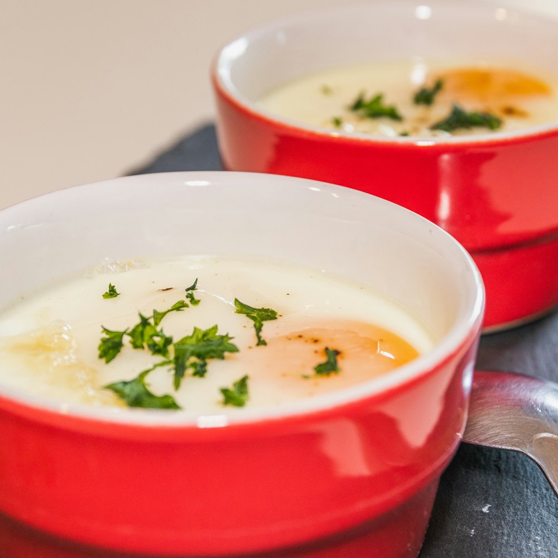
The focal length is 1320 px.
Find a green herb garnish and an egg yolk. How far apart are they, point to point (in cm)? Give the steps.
Green herb garnish: pixel (467, 120), depth ≈ 33.3 cm
Egg yolk: pixel (349, 349), depth ≈ 23.7 cm
Difference in the image plane ≈ 6.3 cm
Depth difference = 33.3 − 23.7 = 9.6 cm
Straight-line distance = √(difference in the image plane² + depth difference²) = √(6.3² + 9.6²) = 11.5 cm
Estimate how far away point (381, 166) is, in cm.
28.1
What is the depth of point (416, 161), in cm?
27.9
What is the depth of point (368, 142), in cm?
27.9
